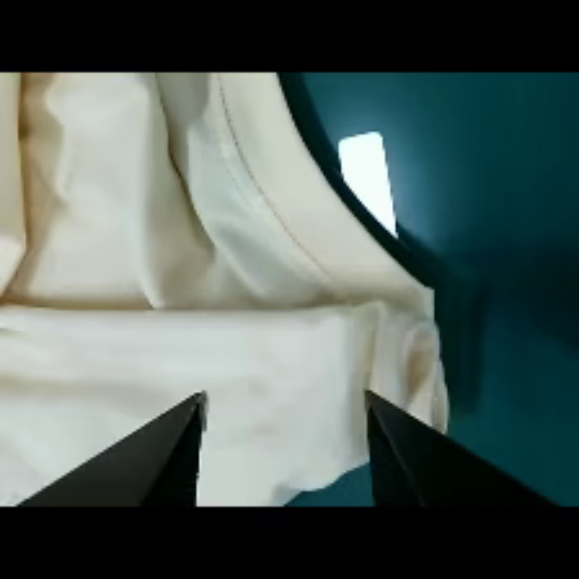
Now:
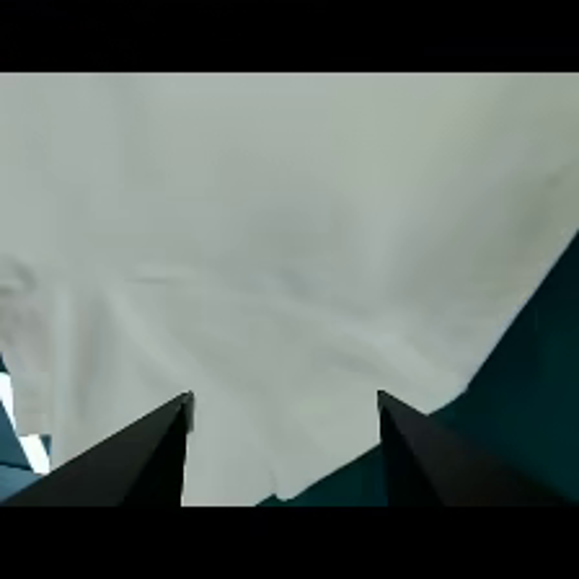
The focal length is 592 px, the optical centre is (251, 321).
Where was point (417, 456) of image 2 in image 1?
on the gripper
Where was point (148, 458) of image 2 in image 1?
on the gripper
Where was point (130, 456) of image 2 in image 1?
on the gripper
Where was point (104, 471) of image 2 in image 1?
on the gripper
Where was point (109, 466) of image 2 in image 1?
on the gripper
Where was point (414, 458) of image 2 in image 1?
on the gripper
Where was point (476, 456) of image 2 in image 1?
on the gripper
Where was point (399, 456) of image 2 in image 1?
on the gripper
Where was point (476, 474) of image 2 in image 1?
on the gripper
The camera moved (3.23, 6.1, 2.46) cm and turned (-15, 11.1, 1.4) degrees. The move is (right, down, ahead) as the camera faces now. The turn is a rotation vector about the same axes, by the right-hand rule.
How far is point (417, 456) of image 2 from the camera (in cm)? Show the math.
In image 1: it moves with the camera, so can't triangulate
Depth ~ 13.9 cm
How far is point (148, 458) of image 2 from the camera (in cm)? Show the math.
In image 1: it moves with the camera, so can't triangulate
Depth ~ 12.7 cm
